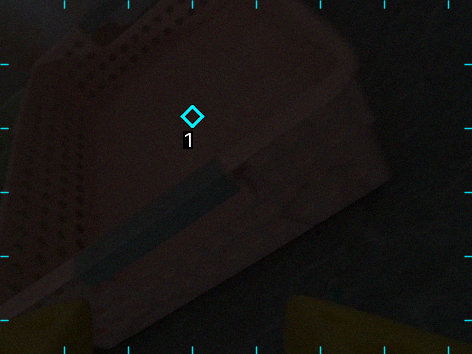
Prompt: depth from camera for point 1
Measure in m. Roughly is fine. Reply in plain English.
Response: 0.34 meters, roughly.

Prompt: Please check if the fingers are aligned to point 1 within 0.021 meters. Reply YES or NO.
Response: NO.

